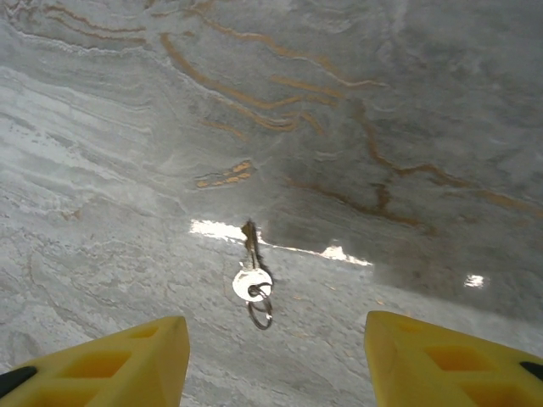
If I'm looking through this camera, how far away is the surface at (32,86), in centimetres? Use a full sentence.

The camera sees the surface at (32,86) at a depth of 13 centimetres.

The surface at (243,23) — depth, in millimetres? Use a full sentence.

The surface at (243,23) appears at a camera distance of 98 millimetres.

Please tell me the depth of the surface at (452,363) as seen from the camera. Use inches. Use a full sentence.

In this image, the depth of the surface at (452,363) is roughly 3 inches.

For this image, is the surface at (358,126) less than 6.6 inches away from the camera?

Yep.

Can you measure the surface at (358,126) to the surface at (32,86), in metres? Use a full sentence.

From the surface at (358,126) to the surface at (32,86) it is 0.13 metres.

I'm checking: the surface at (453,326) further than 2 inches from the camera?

Yep.

